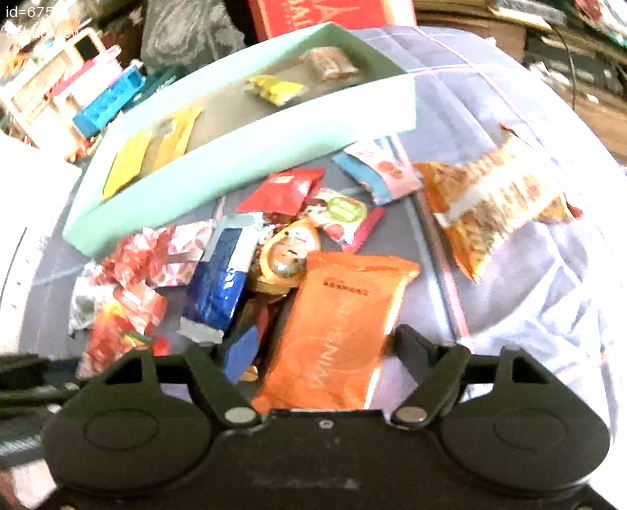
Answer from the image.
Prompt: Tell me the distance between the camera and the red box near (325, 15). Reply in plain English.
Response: From the look of it, the red box near (325, 15) is 45 cm from the camera.

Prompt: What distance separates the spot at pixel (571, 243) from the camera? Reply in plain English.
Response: Along the camera's viewing axis, the spot at pixel (571, 243) is 16 cm out.

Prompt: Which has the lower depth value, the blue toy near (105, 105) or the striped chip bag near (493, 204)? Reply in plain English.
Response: From the camera's viewpoint, the closer of the blue toy near (105, 105) and the striped chip bag near (493, 204) is the striped chip bag.

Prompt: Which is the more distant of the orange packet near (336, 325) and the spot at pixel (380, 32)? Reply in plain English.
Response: Comparing the orange packet near (336, 325) with the spot at pixel (380, 32), the object at greater depth is the spot at pixel (380, 32).

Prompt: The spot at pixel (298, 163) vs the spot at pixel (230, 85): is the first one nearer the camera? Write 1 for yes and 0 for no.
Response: 1

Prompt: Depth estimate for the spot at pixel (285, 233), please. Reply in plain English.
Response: Seen from the camera, the spot at pixel (285, 233) lies at a depth of 19 cm.

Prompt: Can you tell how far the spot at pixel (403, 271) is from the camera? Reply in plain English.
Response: The depth of the spot at pixel (403, 271) is 14 cm.

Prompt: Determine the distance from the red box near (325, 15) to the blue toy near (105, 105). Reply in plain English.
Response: The red box near (325, 15) and the blue toy near (105, 105) sit about 72 cm from each other.

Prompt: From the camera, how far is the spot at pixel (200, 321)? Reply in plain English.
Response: The spot at pixel (200, 321) lies at roughly 18 cm from the camera.

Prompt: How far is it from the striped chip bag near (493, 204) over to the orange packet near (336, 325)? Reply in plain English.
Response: The vector from the striped chip bag near (493, 204) to the orange packet near (336, 325) has a length of 11 cm.

